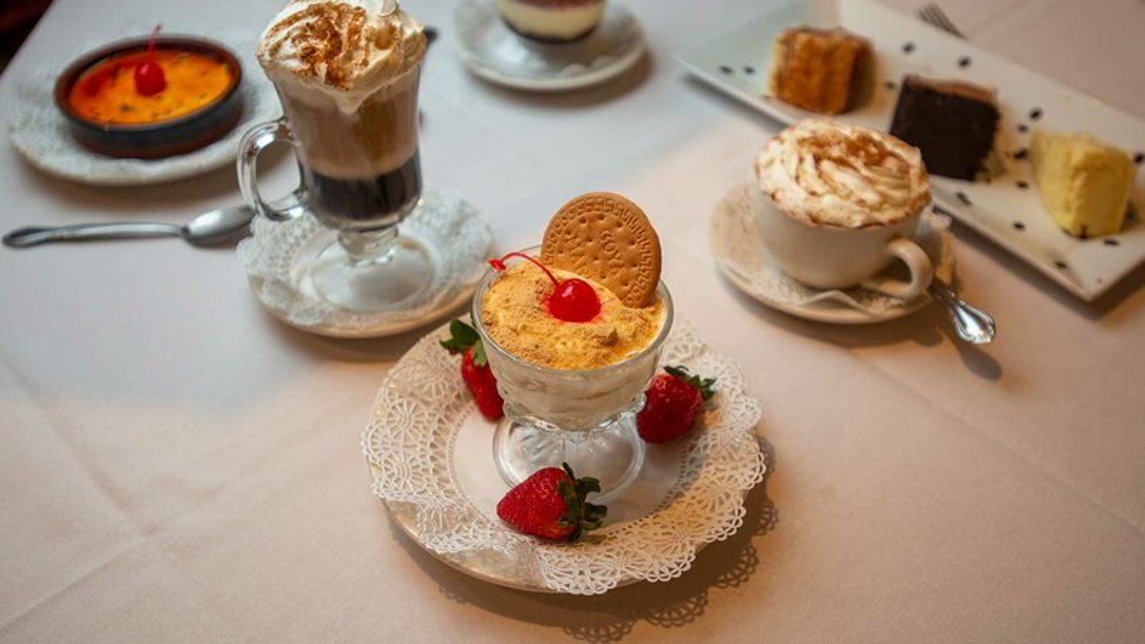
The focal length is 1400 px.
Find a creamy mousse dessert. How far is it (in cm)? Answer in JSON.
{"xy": [561, 337], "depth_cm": 67.9}
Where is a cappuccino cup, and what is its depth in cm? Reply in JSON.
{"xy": [843, 206], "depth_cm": 81.2}
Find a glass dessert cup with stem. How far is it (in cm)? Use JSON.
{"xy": [571, 408], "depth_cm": 69.1}
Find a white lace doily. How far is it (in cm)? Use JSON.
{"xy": [528, 560], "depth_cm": 67.5}
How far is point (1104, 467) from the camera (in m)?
0.77
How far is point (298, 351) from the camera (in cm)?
82.3
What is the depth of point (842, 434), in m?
0.78
